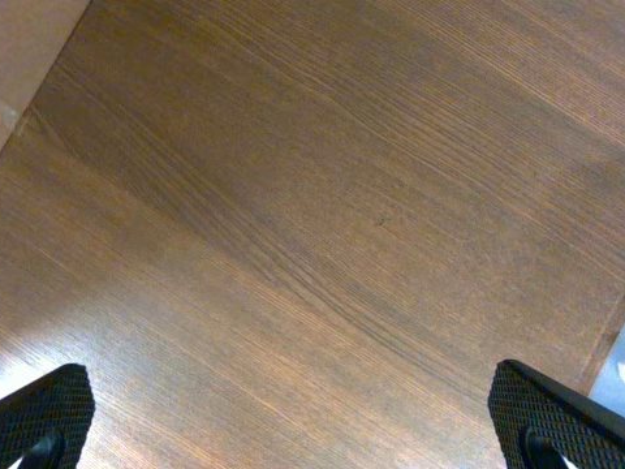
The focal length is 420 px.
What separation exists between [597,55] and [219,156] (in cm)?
36.3

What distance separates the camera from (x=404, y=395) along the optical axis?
1.294 feet

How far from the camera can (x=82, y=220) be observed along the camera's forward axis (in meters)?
0.408

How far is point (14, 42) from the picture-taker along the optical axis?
366 mm

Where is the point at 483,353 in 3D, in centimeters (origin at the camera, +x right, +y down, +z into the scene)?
(15.7, 10.9, 39.3)

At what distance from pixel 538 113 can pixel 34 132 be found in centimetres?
48.9

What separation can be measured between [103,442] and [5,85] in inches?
13.93

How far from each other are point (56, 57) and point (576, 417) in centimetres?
50.2

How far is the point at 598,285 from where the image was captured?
0.392 metres

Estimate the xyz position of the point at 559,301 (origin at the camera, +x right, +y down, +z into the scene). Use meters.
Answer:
(0.225, 0.061, 0.392)

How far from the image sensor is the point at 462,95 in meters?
0.400

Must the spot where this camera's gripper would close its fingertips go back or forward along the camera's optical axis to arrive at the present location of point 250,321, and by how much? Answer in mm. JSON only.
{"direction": "forward", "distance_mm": 305}

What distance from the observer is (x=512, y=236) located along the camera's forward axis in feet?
1.297

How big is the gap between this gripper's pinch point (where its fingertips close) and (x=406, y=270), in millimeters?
316

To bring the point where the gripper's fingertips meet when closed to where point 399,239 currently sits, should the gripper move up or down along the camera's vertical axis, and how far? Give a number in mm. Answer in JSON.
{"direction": "up", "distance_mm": 30}

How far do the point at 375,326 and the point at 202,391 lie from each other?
6.95 inches

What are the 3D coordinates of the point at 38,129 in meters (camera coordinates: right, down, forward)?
(-0.276, -0.106, 0.411)

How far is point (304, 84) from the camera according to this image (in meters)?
0.405

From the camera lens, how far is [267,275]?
0.401 meters

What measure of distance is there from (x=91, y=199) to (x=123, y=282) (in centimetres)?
8.7

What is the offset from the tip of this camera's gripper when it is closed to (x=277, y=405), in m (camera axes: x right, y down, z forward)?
(-0.028, 0.128, 0.303)

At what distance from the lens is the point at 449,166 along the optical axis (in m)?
0.399
